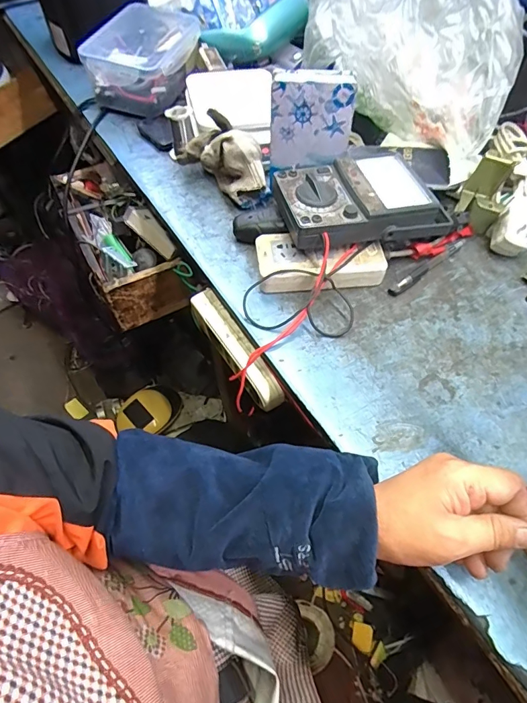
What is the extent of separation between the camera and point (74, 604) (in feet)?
0.828

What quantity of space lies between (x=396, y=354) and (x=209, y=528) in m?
0.270

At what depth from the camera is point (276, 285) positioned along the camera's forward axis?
498 millimetres

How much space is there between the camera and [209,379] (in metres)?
1.252

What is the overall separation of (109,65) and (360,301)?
21.01 inches

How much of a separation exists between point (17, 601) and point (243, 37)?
2.835 ft

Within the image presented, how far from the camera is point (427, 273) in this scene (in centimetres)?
52.9

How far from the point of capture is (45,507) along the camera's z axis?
0.288 metres

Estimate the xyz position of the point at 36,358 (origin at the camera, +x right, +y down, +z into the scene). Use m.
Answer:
(-0.803, 0.031, 1.502)

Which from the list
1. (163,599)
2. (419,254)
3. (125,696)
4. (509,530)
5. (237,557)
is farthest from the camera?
(419,254)

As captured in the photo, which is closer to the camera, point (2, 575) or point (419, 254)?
point (2, 575)

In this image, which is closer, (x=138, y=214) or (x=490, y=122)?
(x=490, y=122)

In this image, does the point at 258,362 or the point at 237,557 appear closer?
the point at 237,557

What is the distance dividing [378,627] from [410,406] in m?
0.831

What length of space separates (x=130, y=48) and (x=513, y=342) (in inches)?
28.85

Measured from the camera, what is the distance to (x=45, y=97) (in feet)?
3.498

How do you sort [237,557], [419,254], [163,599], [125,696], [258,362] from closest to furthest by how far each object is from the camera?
[125,696]
[237,557]
[163,599]
[258,362]
[419,254]

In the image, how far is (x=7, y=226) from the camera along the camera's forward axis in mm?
1695

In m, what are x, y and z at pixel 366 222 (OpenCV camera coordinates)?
(0.113, -0.139, 0.470)

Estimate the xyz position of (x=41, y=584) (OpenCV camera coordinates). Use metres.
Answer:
(-0.133, 0.141, 0.243)

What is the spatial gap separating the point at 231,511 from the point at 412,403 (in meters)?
0.218

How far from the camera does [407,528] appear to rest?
291 mm

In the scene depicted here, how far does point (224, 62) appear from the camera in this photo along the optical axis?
77.8 cm
